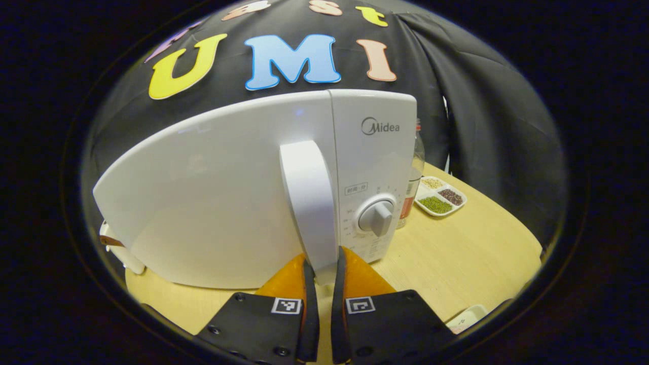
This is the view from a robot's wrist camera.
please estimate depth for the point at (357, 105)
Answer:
~9.2 centimetres.
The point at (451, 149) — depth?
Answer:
~69.8 centimetres.
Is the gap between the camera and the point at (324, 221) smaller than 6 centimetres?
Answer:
No.
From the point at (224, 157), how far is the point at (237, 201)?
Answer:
~3.5 centimetres.
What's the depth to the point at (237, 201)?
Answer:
~9.9 centimetres.
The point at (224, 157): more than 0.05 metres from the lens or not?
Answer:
Yes.
